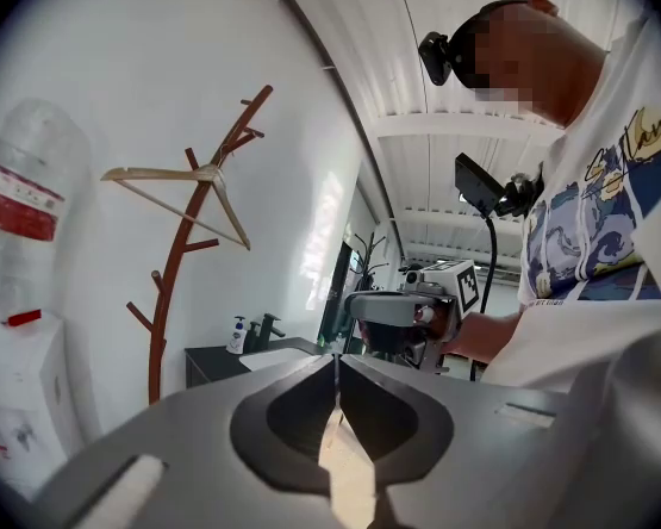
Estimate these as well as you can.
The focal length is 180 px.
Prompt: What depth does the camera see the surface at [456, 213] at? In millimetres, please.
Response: 2723 mm

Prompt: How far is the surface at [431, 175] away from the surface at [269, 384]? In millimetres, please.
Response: 2729 mm

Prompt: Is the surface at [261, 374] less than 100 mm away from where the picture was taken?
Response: yes

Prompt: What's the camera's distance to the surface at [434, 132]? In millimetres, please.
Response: 1285 mm

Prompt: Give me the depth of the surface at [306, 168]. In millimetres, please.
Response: 1060 mm

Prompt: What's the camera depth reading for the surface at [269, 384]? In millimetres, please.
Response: 69 mm

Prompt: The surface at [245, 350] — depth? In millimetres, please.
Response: 767 mm

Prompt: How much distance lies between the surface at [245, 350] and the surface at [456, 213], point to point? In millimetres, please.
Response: 3534 mm

